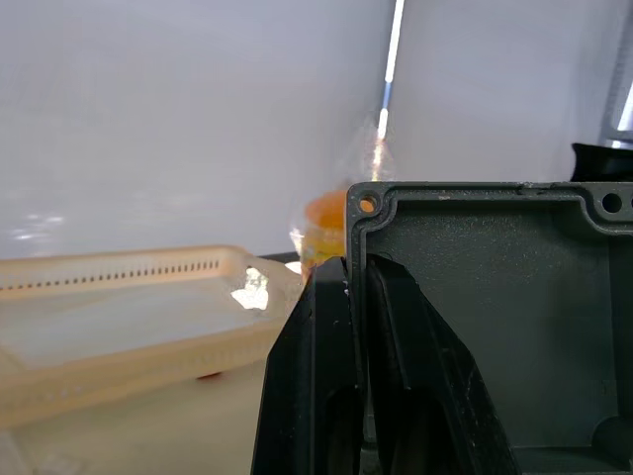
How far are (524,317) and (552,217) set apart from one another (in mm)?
29

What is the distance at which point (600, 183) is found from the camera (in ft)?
0.323

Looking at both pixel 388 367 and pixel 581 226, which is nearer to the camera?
pixel 388 367

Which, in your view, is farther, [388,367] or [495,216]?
[495,216]

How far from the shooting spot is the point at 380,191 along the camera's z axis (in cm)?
9.4

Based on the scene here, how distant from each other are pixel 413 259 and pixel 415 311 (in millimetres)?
38

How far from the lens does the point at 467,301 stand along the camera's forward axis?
10.5 centimetres

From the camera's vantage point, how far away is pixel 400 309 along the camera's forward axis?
70mm

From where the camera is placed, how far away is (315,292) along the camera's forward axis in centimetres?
7.8

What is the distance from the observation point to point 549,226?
0.108 metres

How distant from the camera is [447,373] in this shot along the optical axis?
6.1 cm

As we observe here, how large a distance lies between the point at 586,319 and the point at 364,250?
0.067 m

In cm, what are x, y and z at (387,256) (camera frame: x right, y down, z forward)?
(1.9, 0.6, 10.7)

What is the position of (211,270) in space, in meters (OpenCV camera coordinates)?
(-0.127, 0.042, 0.465)

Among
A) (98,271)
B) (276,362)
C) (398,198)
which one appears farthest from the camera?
(98,271)

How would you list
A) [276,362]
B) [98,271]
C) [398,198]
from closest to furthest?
[276,362] → [398,198] → [98,271]

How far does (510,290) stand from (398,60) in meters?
0.798

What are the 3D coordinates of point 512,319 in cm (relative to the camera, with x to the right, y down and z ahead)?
(5.3, 2.2, 10.4)

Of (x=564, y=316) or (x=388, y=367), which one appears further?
(x=564, y=316)

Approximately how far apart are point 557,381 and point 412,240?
0.054 metres

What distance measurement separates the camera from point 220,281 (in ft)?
1.504

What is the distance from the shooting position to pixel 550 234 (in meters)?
0.108
